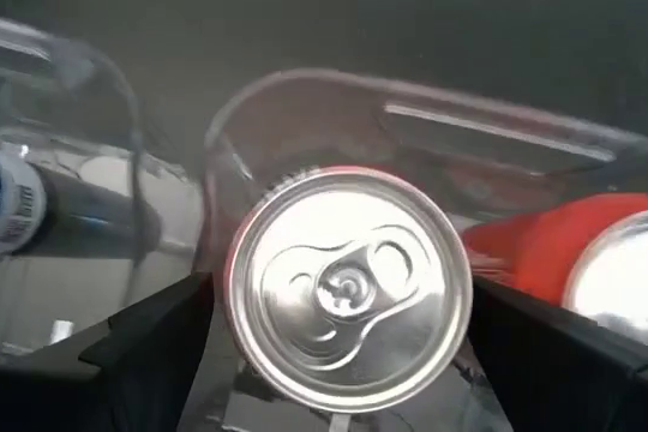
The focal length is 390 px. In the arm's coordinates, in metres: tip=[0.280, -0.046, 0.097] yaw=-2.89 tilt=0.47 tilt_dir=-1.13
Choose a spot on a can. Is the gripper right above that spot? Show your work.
Can: at (349, 293)
Going straight down, the gripper lands at: (338, 283)
Offset right in the image ≈ 0.002 m
Offset up in the image ≈ 0.000 m
Image right, in the arm's axes = (cos(yaw), sin(yaw)) = (cos(-2.89), sin(-2.89)) = (-0.969, -0.249)
Image up, in the arm's axes = (-sin(yaw), cos(yaw)) = (0.249, -0.969)
Move = offset right × image right + offset up × image up = 0.002 × (-0.969, -0.249) + 0.000 × (0.249, -0.969) = (-0.002, 0.000) m
New position = tip + move = (0.280, -0.046) + (-0.002, 0.000) = (0.278, -0.046) m
Length of the move = √((-0.002)² + 0.000²) = 0.002 m
Lined up (within 0.02 m)? 0.002 < 0.02, so yes
